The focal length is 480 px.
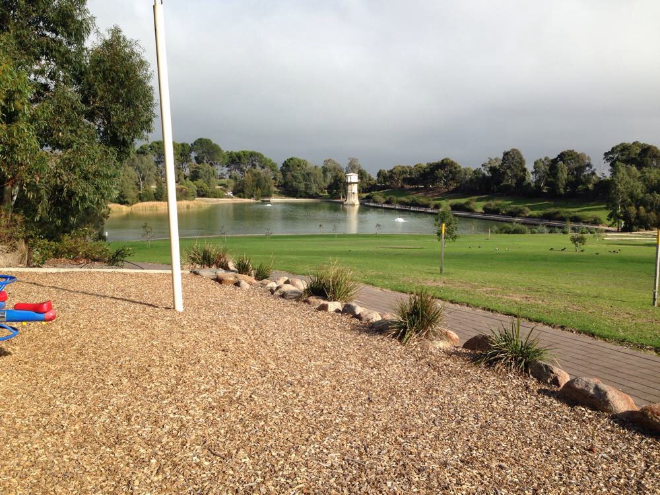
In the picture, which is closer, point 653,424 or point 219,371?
point 653,424

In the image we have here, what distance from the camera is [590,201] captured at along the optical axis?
234 ft

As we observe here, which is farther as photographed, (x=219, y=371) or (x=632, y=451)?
(x=219, y=371)

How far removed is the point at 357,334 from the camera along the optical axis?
5.84 meters

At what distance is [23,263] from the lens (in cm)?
1102

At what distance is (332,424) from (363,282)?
7.18 meters

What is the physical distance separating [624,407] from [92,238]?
55.4ft

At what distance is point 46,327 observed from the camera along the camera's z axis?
5.21 meters

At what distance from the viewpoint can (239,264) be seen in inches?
394

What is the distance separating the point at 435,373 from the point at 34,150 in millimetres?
7941

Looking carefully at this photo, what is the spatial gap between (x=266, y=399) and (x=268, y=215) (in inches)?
2538

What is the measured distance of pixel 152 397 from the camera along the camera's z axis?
3.64 m

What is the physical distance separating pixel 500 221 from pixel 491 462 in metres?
66.5

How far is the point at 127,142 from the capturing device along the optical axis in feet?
44.9

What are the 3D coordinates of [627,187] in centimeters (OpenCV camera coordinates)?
(3184, -640, 5159)

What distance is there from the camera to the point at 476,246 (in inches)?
955

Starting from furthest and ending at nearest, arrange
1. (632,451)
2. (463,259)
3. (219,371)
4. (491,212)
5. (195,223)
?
(491,212) → (195,223) → (463,259) → (219,371) → (632,451)

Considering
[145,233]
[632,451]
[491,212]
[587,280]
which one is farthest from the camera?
[491,212]

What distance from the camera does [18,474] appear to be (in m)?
2.65

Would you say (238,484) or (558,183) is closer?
(238,484)

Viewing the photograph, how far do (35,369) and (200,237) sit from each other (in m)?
29.4

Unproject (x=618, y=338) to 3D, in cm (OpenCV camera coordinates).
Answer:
(372, 117, 623)

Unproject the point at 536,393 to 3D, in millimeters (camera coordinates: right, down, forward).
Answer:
(1813, 1285, 4234)
